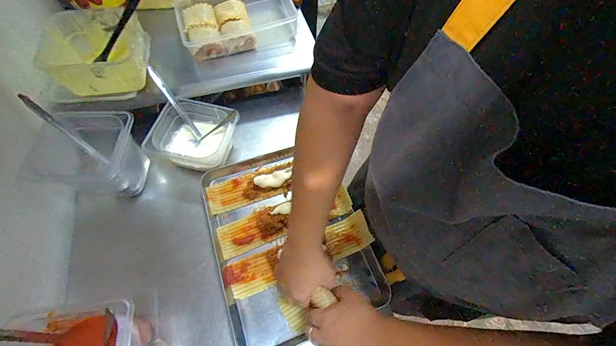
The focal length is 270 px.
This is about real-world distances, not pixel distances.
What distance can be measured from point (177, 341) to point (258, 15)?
0.794 meters

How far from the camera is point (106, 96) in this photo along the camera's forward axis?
58.5cm

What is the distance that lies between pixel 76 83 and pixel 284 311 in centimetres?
61.1

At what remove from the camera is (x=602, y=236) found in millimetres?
163

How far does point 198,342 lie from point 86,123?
0.488m

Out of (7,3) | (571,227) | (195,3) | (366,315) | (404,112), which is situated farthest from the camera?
(195,3)

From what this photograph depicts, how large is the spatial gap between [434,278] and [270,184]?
1.296 ft

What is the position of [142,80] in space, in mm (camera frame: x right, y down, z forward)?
(-361, -201, 585)

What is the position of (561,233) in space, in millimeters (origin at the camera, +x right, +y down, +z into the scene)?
(174, 41, 184)

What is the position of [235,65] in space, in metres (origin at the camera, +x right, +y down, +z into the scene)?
(-0.180, -0.267, 0.665)

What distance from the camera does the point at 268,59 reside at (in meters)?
0.700

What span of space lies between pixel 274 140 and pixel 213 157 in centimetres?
21.0

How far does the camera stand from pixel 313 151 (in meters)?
0.410

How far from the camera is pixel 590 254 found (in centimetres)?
17.4

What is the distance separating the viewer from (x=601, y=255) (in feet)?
0.554

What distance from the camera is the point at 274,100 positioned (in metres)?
0.768

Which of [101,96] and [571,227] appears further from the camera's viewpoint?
[101,96]

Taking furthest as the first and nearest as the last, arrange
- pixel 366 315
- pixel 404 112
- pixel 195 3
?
pixel 195 3 → pixel 366 315 → pixel 404 112

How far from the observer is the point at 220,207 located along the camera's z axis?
61.0cm

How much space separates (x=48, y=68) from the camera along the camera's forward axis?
49.0 cm

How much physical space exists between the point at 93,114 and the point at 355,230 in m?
0.591

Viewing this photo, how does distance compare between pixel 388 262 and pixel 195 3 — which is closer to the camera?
pixel 388 262

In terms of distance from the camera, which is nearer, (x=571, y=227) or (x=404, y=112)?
(x=571, y=227)
